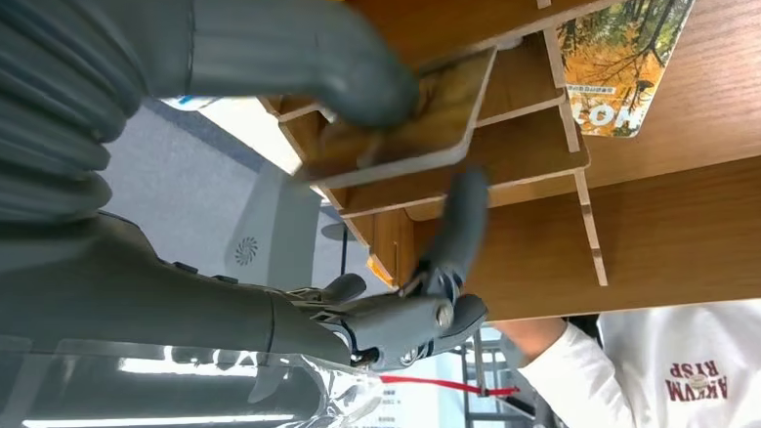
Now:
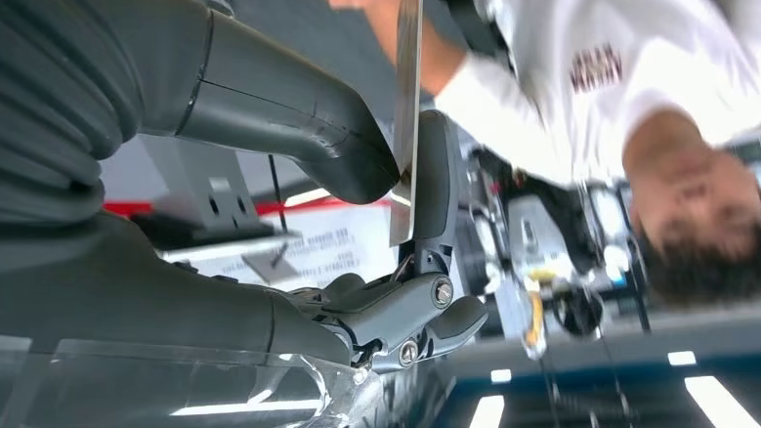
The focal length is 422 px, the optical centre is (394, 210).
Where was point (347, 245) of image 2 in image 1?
[389, 409]
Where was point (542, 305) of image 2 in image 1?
out of view
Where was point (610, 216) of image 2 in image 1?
out of view
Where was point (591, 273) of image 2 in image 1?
out of view
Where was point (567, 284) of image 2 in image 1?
out of view
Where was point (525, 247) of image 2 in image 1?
out of view
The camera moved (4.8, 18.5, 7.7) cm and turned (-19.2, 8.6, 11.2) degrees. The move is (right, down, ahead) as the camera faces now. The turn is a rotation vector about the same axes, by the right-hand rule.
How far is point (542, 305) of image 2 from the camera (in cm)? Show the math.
In image 1: out of view, so can't triangulate
Depth by eye ≈ 163.1 cm
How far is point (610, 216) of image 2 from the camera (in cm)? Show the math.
In image 1: out of view, so can't triangulate
Depth by eye ≈ 141.1 cm
